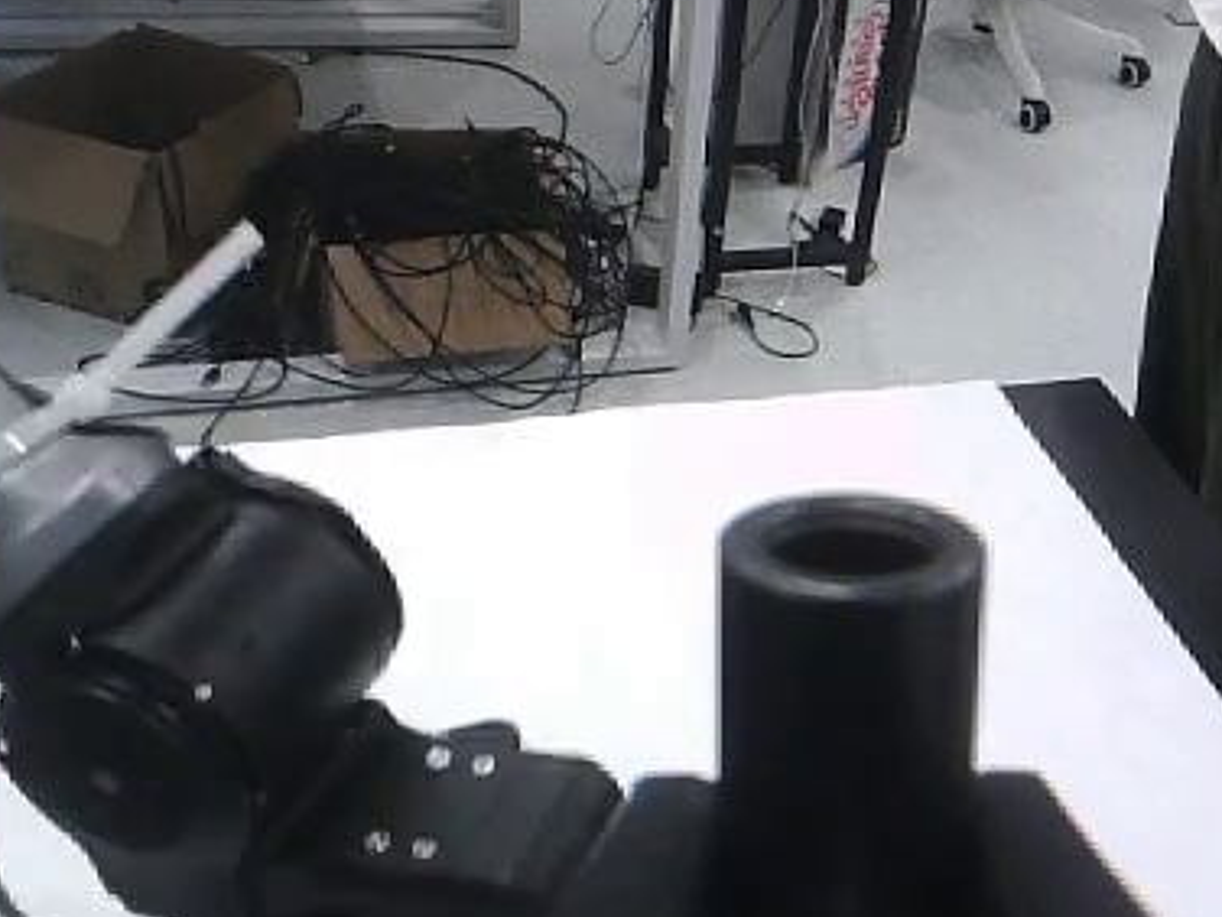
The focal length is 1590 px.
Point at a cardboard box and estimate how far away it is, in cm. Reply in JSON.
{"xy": [112, 160], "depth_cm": 198.0}
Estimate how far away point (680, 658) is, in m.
0.74
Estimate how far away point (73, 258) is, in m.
2.09
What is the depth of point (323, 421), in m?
2.00
